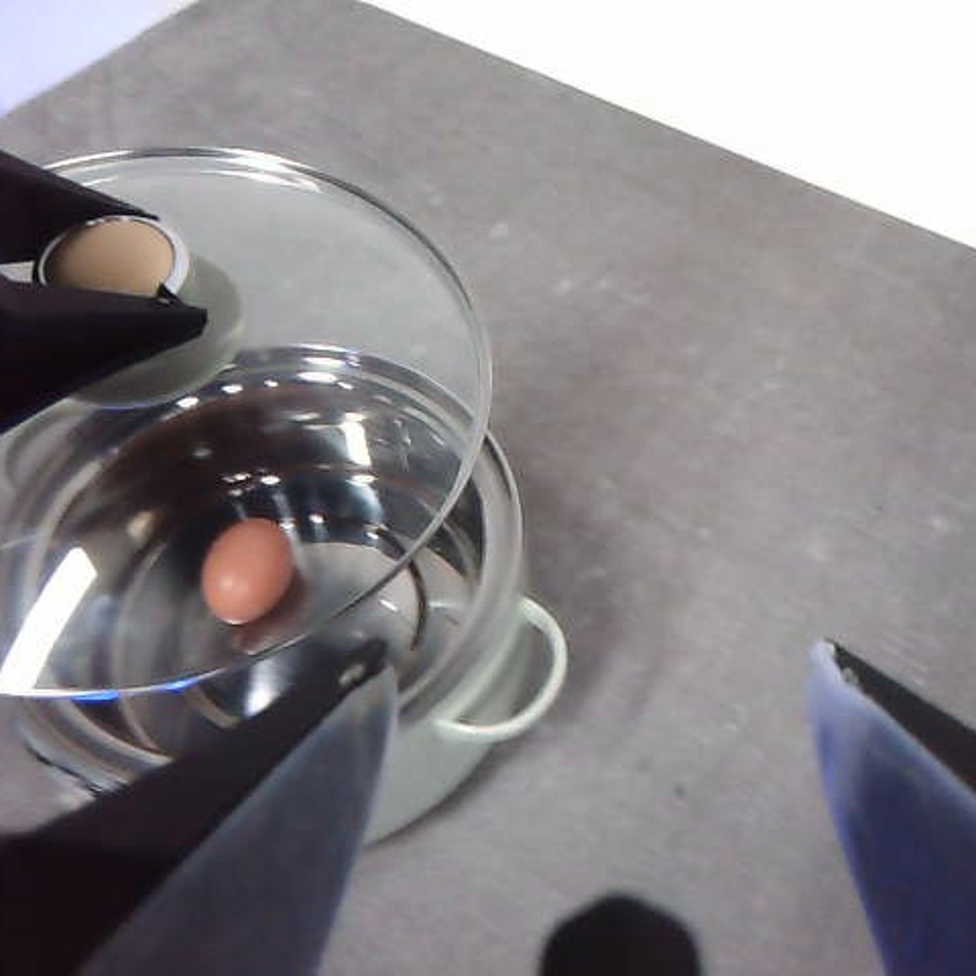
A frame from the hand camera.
(1) How broad is the little brown egg?
1. 7.6 centimeters
2. 5.2 centimeters
Solution: 2
(2) How far into the scene is the little brown egg, counting from the camera?
1. 372.7 centimeters
2. 46.2 centimeters
3. 92.7 centimeters
4. 185.9 centimeters
Solution: 2
